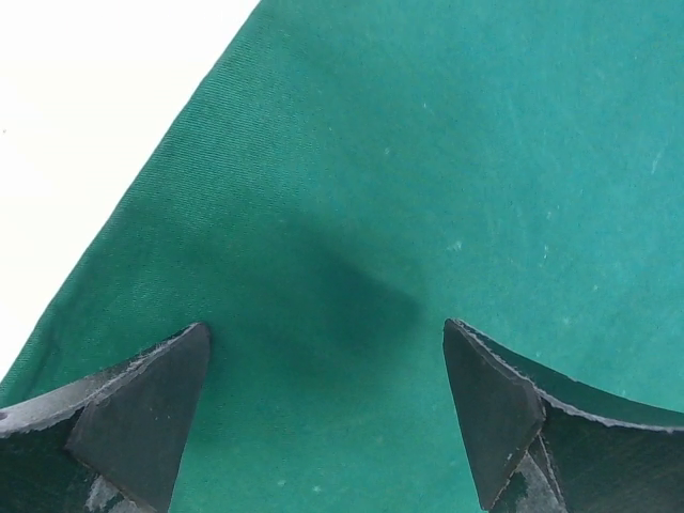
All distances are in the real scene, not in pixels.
* **dist the spot at pixel (210, 496) to the spot at pixel (455, 379):** 107mm.
* **viewer distance to the spot at pixel (210, 496):** 160mm.
* **farther target (the spot at pixel (510, 83), the spot at pixel (636, 437)):** The spot at pixel (510, 83).
* **viewer distance to the spot at pixel (30, 326):** 137mm.
